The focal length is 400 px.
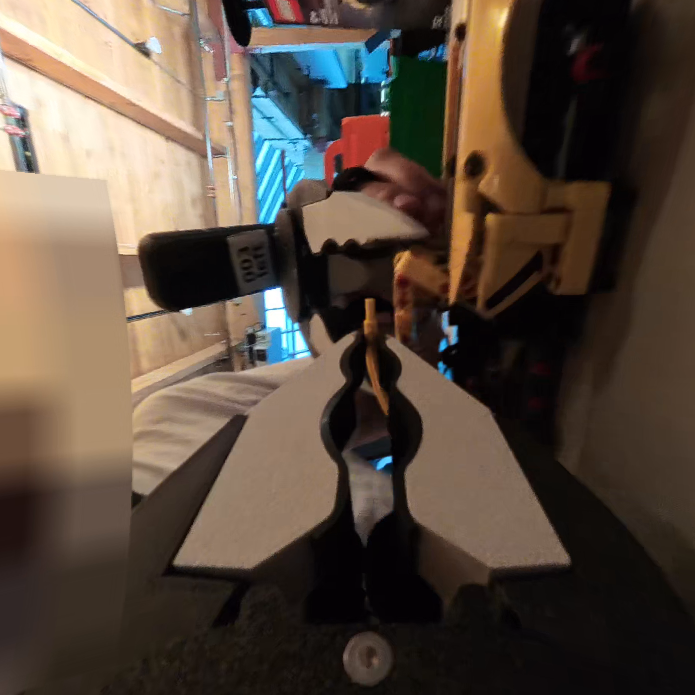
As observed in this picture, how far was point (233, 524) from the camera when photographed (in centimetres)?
7.0

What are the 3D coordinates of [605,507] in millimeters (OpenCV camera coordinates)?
(47, 29, 67)

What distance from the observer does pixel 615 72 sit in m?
0.11

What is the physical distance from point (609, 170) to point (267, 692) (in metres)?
0.15

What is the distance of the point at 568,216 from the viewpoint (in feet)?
0.35

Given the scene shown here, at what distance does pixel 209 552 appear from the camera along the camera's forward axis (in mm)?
65

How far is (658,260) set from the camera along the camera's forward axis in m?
0.10

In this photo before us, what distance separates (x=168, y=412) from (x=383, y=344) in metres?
0.35

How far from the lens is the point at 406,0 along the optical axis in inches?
20.37

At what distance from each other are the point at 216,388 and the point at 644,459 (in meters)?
0.41

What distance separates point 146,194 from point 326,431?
16.504 ft

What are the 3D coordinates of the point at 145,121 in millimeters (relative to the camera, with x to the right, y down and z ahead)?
(-1932, -2138, 4291)

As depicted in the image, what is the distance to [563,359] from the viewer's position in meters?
0.15

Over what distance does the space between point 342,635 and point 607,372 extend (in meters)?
0.11

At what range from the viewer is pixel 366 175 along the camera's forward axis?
21.9 cm

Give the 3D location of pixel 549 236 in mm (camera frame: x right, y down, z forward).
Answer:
(56, -29, 110)

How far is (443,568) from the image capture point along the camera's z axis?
6.4cm
